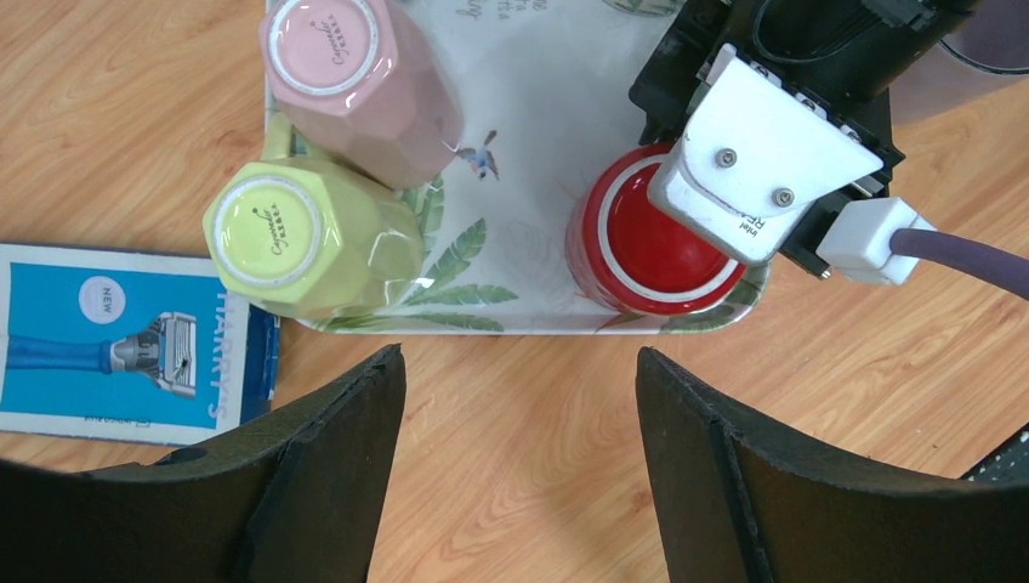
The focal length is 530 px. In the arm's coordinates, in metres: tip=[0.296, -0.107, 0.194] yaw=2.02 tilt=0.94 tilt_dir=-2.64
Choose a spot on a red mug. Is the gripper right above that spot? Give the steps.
Red mug: at (648, 270)
Where the gripper would land: (536, 338)
Error right in the picture ≈ 0.053 m
Error up in the picture ≈ 0.034 m
Picture right, in the arm's axes = (cos(yaw), sin(yaw)) = (cos(2.02), sin(2.02)) = (-0.434, 0.901)
Picture up, in the arm's axes = (-sin(yaw), cos(yaw)) = (-0.901, -0.434)
Move = error right · picture right + error up · picture up = 0.053 · (-0.434, 0.901) + 0.034 · (-0.901, -0.434) = (-0.054, 0.033) m
Target = tip + move = (0.296, -0.107) + (-0.054, 0.033) = (0.242, -0.074) m
Length of the move = √((-0.054)² + 0.033²) = 0.063 m
Lined up (within 0.02 m)? 0.063 ≥ 0.02, so no
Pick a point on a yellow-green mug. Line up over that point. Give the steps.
Yellow-green mug: at (312, 236)
Where the gripper would land: (536, 338)
Error right in the picture ≈ -0.092 m
Error up in the picture ≈ 0.044 m
Picture right, in the arm's axes = (cos(yaw), sin(yaw)) = (cos(2.02), sin(2.02)) = (-0.434, 0.901)
Picture up, in the arm's axes = (-sin(yaw), cos(yaw)) = (-0.901, -0.434)
Move = error right · picture right + error up · picture up = -0.092 · (-0.434, 0.901) + 0.044 · (-0.901, -0.434) = (0.000, -0.102) m
Target = tip + move = (0.296, -0.107) + (0.000, -0.102) = (0.296, -0.209) m
Length of the move = √(0.000² + (-0.102)²) = 0.102 m
Already lined up (within 0.02 m)? 0.102 ≥ 0.02, so no
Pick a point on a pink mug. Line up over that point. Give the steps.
Pink mug: at (362, 94)
Where the gripper would land: (536, 338)
Error right in the picture ≈ -0.072 m
Error up in the picture ≈ 0.106 m
Picture right, in the arm's axes = (cos(yaw), sin(yaw)) = (cos(2.02), sin(2.02)) = (-0.434, 0.901)
Picture up, in the arm's axes = (-sin(yaw), cos(yaw)) = (-0.901, -0.434)
Move = error right · picture right + error up · picture up = -0.072 · (-0.434, 0.901) + 0.106 · (-0.901, -0.434) = (-0.064, -0.111) m
Target = tip + move = (0.296, -0.107) + (-0.064, -0.111) = (0.232, -0.218) m
Length of the move = √((-0.064)² + (-0.111)²) = 0.128 m
Already lined up (within 0.02 m)? 0.128 ≥ 0.02, so no
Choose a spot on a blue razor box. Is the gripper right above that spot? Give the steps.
Blue razor box: at (141, 351)
Where the gripper would land: (536, 338)
Error right in the picture ≈ -0.236 m
Error up in the picture ≈ -0.012 m
Picture right, in the arm's axes = (cos(yaw), sin(yaw)) = (cos(2.02), sin(2.02)) = (-0.434, 0.901)
Picture up, in the arm's axes = (-sin(yaw), cos(yaw)) = (-0.901, -0.434)
Move = error right · picture right + error up · picture up = -0.236 · (-0.434, 0.901) + (-0.012) · (-0.901, -0.434) = (0.113, -0.207) m
Target = tip + move = (0.296, -0.107) + (0.113, -0.207) = (0.409, -0.314) m
Length of the move = √(0.113² + (-0.207)²) = 0.236 m
Lined up (within 0.02 m)? 0.236 ≥ 0.02, so no
